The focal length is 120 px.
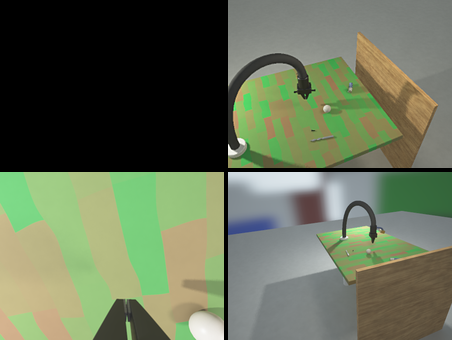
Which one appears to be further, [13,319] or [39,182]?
[13,319]

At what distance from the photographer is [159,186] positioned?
0.372 ft

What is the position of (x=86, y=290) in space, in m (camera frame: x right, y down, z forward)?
(-0.035, 0.047, 0.160)

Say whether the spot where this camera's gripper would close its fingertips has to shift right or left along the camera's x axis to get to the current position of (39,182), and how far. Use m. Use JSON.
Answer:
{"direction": "left", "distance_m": 0.084}

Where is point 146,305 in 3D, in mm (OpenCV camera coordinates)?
(47, 69, 163)

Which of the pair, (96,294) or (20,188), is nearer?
(20,188)

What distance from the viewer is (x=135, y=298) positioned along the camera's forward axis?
0.160 meters

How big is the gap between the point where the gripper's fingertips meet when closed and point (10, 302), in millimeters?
179

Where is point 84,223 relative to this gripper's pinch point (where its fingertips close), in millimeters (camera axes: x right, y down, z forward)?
(-42, -76, 27)

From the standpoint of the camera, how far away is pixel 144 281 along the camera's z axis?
0.493 feet

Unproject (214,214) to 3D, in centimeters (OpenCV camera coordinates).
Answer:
(10.4, -4.2, 11.9)

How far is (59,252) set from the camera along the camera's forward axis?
0.467 ft

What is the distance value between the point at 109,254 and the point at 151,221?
5.9 centimetres

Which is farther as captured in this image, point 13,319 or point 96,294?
point 13,319

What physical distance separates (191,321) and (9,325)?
10.65 inches

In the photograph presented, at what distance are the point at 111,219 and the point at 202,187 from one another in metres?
0.091

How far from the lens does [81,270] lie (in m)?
0.149

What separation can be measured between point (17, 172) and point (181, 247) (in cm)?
18.6

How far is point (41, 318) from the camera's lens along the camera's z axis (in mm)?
182

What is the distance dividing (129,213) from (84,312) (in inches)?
5.85

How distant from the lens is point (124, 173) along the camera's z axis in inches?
4.37

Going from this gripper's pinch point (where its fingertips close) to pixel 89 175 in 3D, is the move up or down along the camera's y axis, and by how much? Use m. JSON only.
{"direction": "up", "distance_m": 0.118}

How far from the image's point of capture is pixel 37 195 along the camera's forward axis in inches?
4.78

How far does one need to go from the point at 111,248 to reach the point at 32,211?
0.094 metres

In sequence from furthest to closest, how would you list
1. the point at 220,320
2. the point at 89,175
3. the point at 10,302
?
the point at 10,302, the point at 220,320, the point at 89,175

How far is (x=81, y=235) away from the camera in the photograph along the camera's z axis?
5.27 inches

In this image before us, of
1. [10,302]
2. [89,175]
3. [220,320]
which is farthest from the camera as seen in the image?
[10,302]
